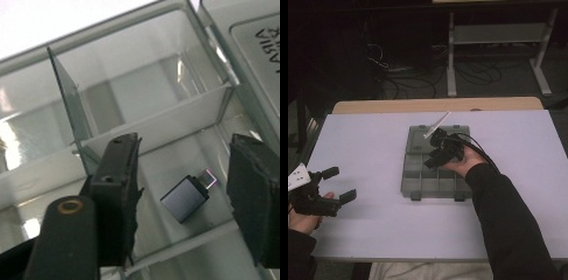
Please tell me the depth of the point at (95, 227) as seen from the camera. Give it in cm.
6.1 cm
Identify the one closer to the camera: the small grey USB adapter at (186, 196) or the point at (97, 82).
The small grey USB adapter at (186, 196)
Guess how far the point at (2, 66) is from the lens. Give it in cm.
13.0 cm
